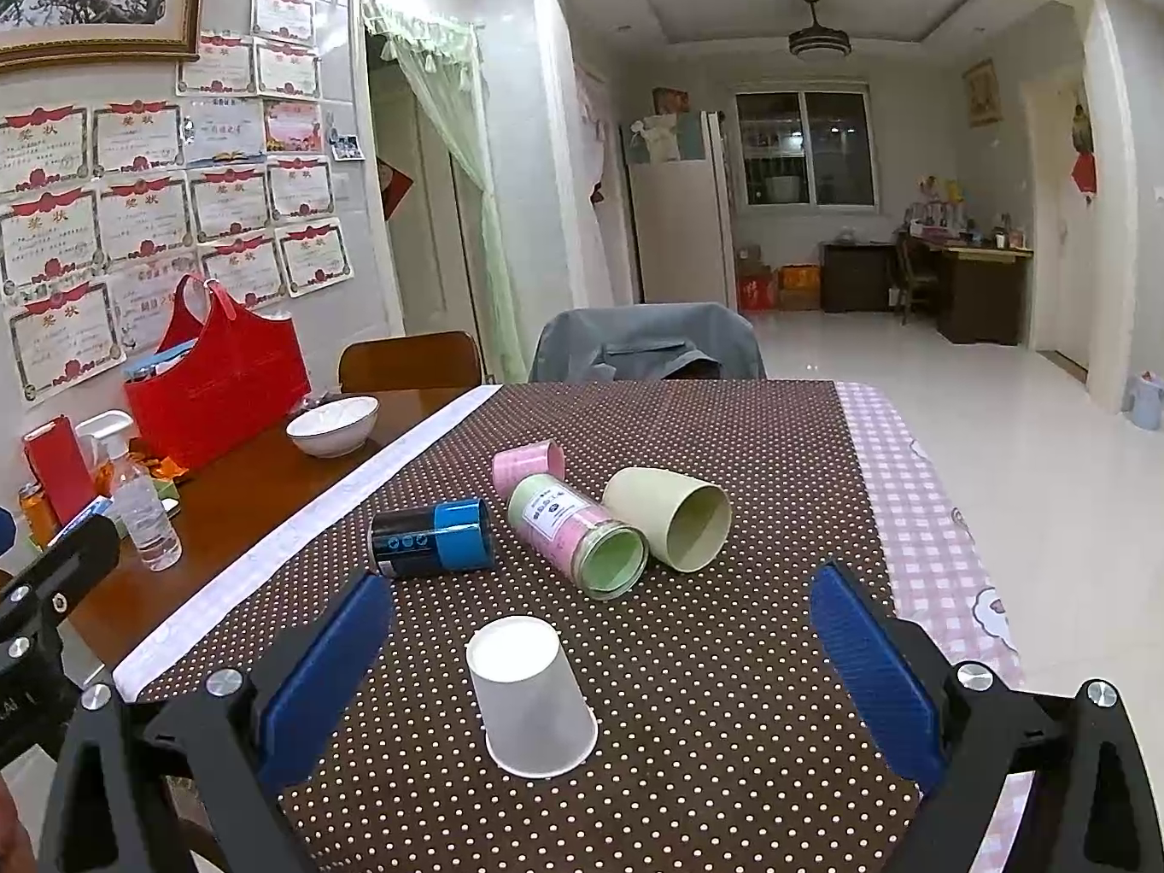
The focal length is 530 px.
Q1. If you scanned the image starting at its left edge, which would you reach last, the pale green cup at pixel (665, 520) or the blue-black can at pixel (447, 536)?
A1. the pale green cup

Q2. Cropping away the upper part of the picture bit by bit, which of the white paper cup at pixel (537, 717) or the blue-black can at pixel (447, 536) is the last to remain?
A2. the white paper cup

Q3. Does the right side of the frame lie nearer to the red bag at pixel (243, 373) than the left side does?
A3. no

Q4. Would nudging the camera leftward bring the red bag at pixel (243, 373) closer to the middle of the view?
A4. yes

